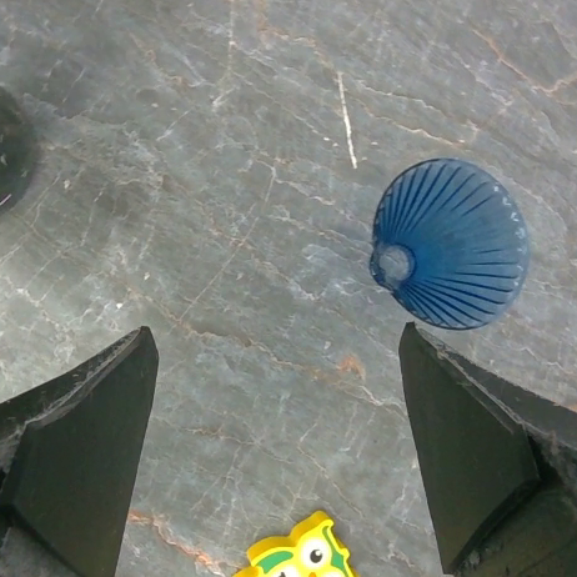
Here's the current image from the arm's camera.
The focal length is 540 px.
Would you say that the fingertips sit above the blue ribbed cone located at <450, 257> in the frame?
no
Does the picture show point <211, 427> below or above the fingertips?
below
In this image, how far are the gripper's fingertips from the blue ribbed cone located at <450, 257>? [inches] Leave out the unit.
8.7
